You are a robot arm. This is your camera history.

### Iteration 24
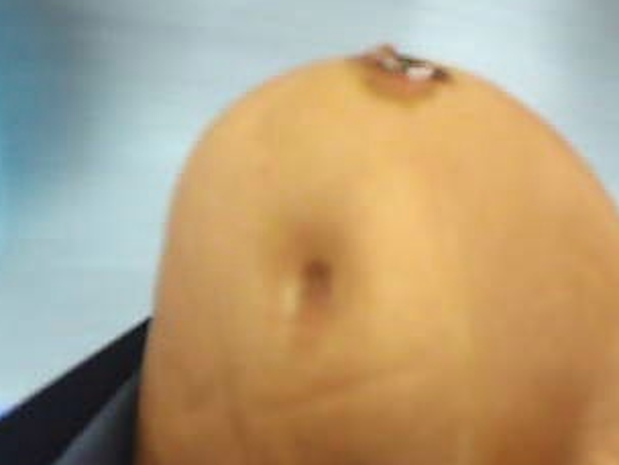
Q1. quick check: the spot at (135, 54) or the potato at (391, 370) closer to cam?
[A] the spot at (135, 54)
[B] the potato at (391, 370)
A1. [B] the potato at (391, 370)


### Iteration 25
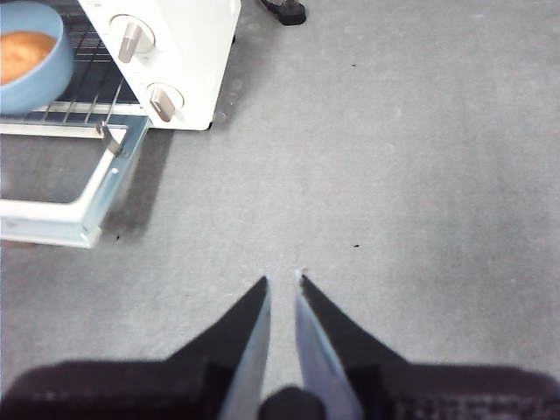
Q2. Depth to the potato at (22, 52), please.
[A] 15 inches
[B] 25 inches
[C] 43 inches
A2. [A] 15 inches

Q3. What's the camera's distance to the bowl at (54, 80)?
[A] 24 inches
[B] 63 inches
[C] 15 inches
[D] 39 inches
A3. [C] 15 inches

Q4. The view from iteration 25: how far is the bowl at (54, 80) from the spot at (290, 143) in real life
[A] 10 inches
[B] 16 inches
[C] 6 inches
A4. [A] 10 inches

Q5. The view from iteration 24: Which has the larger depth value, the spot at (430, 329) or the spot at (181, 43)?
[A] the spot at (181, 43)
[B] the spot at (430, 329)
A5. [A] the spot at (181, 43)

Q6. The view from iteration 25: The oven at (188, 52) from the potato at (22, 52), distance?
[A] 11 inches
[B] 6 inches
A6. [B] 6 inches

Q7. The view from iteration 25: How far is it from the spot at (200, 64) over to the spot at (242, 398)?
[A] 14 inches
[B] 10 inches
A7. [A] 14 inches

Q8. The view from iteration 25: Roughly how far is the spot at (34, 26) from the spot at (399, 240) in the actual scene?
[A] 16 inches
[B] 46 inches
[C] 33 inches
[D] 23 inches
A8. [A] 16 inches

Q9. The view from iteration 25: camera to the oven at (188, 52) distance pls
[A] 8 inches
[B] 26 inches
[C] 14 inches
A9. [C] 14 inches

